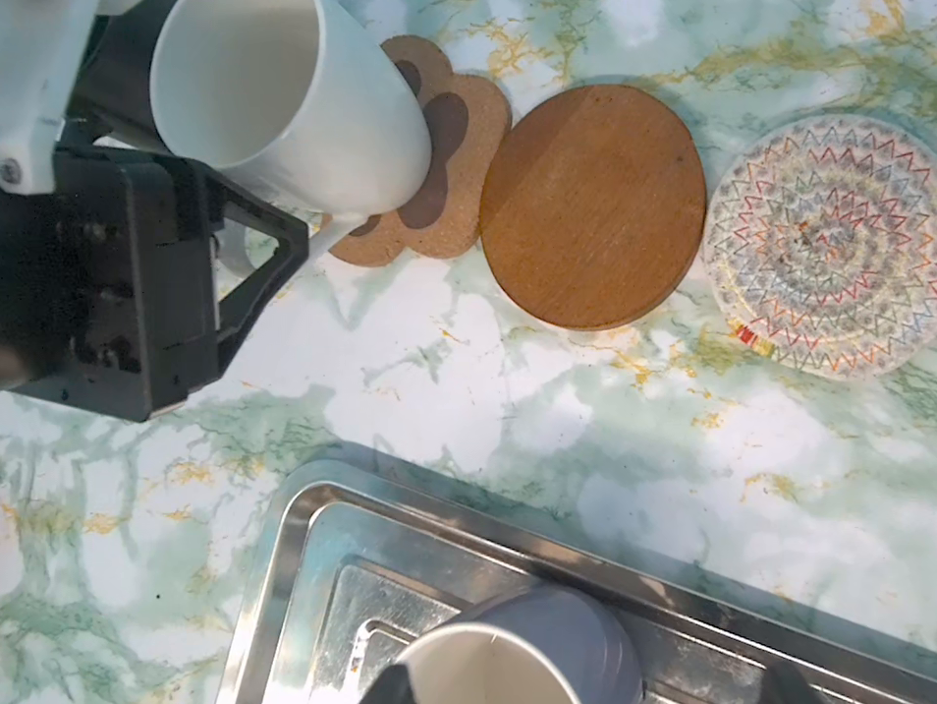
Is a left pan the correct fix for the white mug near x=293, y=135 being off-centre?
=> yes
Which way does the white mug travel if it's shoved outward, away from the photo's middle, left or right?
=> left
